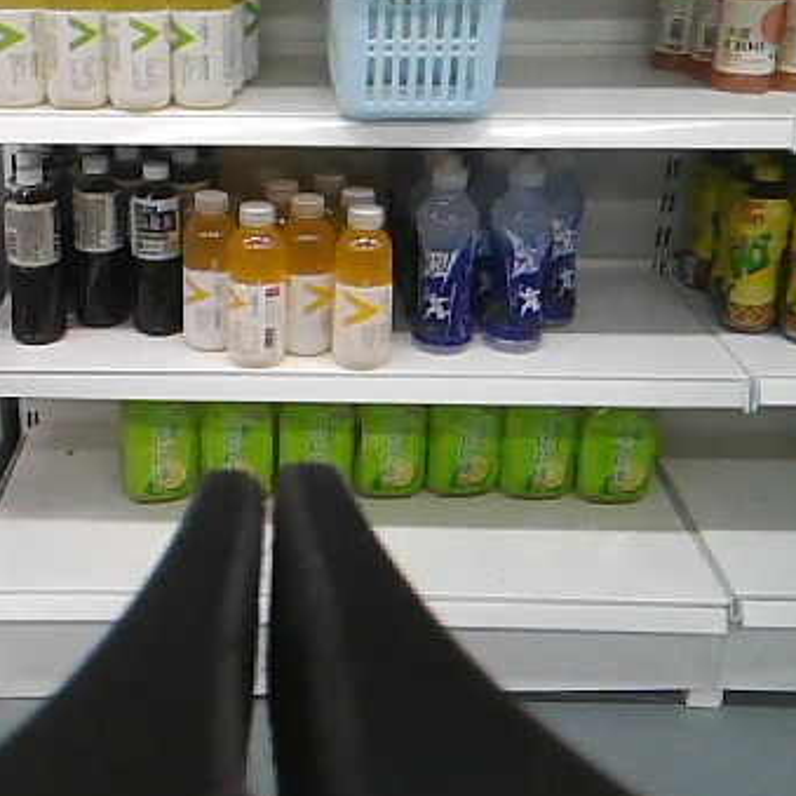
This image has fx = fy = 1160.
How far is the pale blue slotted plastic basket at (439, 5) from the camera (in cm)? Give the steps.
Actual span ≈ 16.8 cm
Edge pixels: (329, 5), (503, 5)
Apparent span = 503 − 329 = 174 px
Distance from the camera = focal length × actual span / apparent span = 1160 × 16.8 / 174 = 112.0 cm
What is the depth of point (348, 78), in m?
1.161
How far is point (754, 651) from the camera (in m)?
1.368
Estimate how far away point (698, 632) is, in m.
1.355
